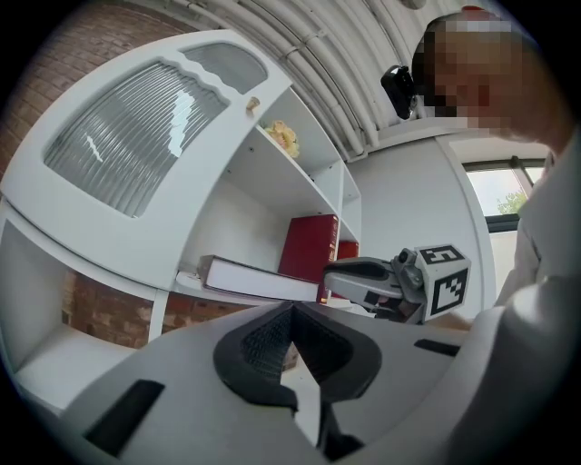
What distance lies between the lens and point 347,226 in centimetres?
55.6

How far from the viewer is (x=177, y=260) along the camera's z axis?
12.7 centimetres

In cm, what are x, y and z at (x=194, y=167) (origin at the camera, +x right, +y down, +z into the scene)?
(-12.3, -8.4, 14.5)

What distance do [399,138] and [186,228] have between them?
5.542 feet

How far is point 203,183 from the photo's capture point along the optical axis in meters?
0.154

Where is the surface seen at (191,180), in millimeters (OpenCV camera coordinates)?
(-124, -66, 142)

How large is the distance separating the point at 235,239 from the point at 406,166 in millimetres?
1501

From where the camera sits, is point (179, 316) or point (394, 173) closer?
point (179, 316)

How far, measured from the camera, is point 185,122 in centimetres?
15.5

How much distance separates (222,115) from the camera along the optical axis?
170 mm

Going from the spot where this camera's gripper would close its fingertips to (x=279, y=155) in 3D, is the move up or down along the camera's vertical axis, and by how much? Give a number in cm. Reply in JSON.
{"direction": "up", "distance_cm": 23.8}

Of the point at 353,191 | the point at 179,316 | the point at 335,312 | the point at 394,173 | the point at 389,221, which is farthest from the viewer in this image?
the point at 394,173

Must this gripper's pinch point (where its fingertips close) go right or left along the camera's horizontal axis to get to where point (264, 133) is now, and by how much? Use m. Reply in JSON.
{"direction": "left", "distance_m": 0.065}

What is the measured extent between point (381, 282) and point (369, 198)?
116.8cm

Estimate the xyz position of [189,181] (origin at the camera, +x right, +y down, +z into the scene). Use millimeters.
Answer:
(-125, -64, 141)

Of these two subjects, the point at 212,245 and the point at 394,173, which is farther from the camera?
the point at 394,173

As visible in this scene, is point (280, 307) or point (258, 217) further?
point (258, 217)

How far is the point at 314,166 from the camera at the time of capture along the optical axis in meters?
0.671

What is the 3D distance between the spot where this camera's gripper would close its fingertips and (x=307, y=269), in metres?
0.300

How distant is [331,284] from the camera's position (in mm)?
163

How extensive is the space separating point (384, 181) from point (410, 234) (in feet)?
1.839

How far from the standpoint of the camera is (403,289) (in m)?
0.128

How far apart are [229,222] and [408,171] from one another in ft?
4.777

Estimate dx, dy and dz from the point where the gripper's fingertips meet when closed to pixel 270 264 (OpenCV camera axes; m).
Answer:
(-0.094, 0.076, 0.437)

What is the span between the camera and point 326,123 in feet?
3.158

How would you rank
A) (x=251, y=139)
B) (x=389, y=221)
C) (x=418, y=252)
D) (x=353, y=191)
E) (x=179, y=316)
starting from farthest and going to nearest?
(x=389, y=221) > (x=353, y=191) > (x=179, y=316) > (x=251, y=139) > (x=418, y=252)

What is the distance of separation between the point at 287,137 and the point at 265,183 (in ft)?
0.498
